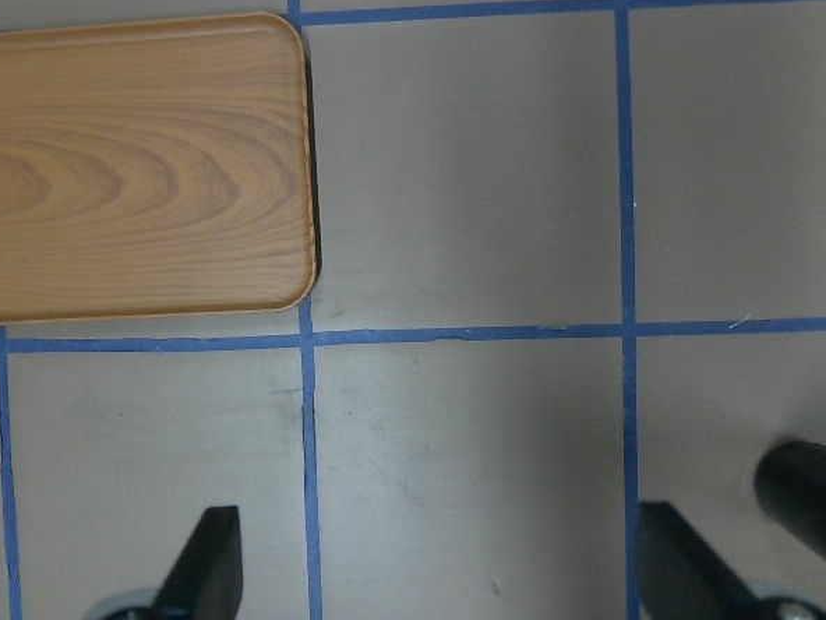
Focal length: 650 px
[request] My fingers vs the tray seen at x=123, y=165: how far apart, left to right? Roughly is fine.
[reply] left 211 mm
[request] Work out how far the tray is from the camera's viewpoint. Roughly is fine.
[reply] about 492 mm
